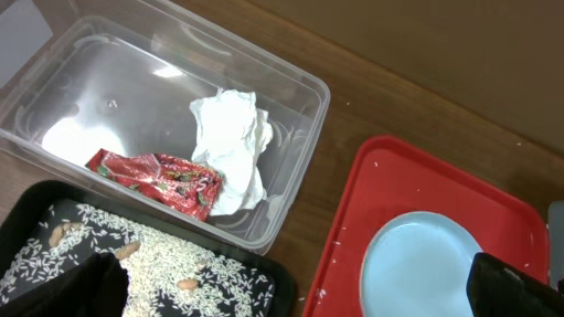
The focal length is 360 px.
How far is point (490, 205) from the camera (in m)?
0.499
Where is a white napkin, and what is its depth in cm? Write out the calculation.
Pixel: (231, 138)
Edges: (230, 89), (233, 213)
Span in the image = sqrt((233 - 230)^2 + (213 - 89)^2) = 124 px
Physical span: about 13.8 cm
Distance from the camera = focal length * physical span / span in the image = 360 * 13.8 / 124 = 40.1 cm
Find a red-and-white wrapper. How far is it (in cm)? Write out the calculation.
Pixel: (159, 179)
Edges: (101, 149), (217, 199)
Span in the image = sqrt((217 - 101)^2 + (199 - 149)^2) = 126 px
Physical span: about 13.7 cm
Distance from the camera = focal length * physical span / span in the image = 360 * 13.7 / 126 = 39.1 cm
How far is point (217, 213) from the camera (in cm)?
38.0
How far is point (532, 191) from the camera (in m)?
0.531
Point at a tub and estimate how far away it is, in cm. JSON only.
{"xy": [308, 94], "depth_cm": 39.9}
